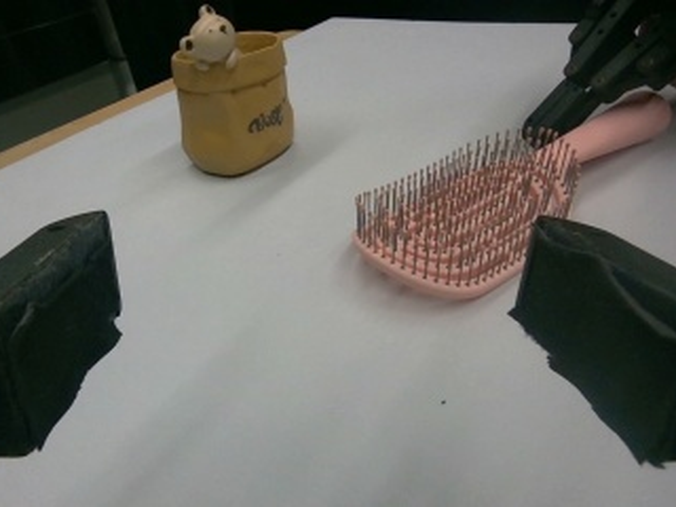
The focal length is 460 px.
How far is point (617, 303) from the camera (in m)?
0.07
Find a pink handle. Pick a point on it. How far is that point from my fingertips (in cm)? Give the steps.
Where the fingertips would meet: at (326, 261), depth: about 11.2 cm
Pink handle: at (634, 121), depth: about 27.5 cm
Forward = object depth - fingertip depth = 27.5 - 11.2 = 16.3 cm
Right of the fingertips: about 20.1 cm
Down from the fingertips: about -8.2 cm
Straight-line distance = sqrt(forward^2 + right^2 + down^2) = sqrt(16.3^2 + 20.1^2 + (-8.2)^2) = 27.1 cm
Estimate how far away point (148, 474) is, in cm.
16.0
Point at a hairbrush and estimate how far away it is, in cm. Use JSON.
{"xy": [442, 233], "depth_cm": 22.6}
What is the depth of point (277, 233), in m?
0.27
